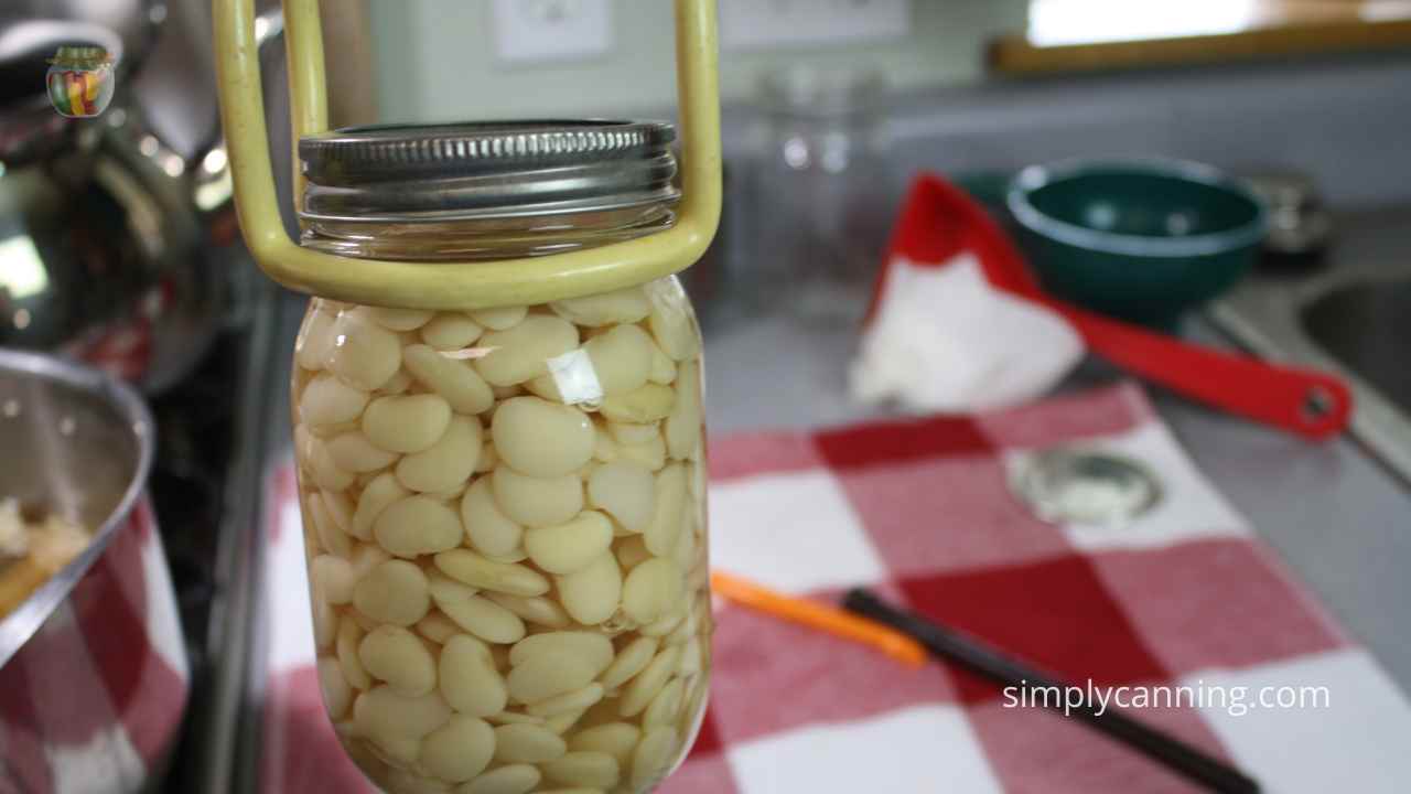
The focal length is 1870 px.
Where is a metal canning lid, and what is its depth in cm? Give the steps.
Pixel: (485, 170)
Edge pixels: (305, 175), (675, 161)
Span in pixels = √((675 − 305)² + (175 − 161)²) = 370 px
Physical span ≈ 7.4 cm
Distance = focal length × physical span / span in pixels = 1870 × 7.4 / 370 = 37.4 cm
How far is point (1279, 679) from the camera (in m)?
0.505
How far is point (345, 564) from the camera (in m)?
0.396
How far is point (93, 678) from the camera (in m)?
0.410
